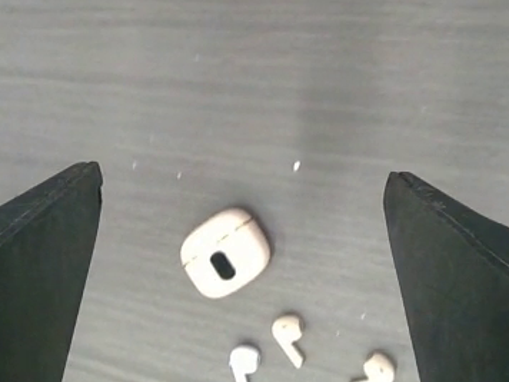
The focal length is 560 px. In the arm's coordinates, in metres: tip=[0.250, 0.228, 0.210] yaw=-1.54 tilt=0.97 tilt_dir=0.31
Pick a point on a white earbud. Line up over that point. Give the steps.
White earbud: at (378, 369)
Going straight down, the gripper lands at: (368, 165)
Gap right in the picture: about 0.006 m
Gap up in the picture: about -0.114 m
Picture right, in the arm's axes = (cos(yaw), sin(yaw)) = (cos(-1.54), sin(-1.54)) = (0.031, -1.000)
Picture up, in the arm's axes = (-sin(yaw), cos(yaw)) = (1.000, 0.031)
Move = gap right * picture right + gap up * picture up = 0.006 * (0.031, -1.000) + (-0.114) * (1.000, 0.031) = (-0.114, -0.010) m
Goal = tip + move = (0.250, 0.228) + (-0.114, -0.010) = (0.136, 0.218) m
Distance to move = sqrt((-0.114)^2 + (-0.010)^2) = 0.114 m
Lined up before moving (within 0.02 m)? 0.114 >= 0.02, so no
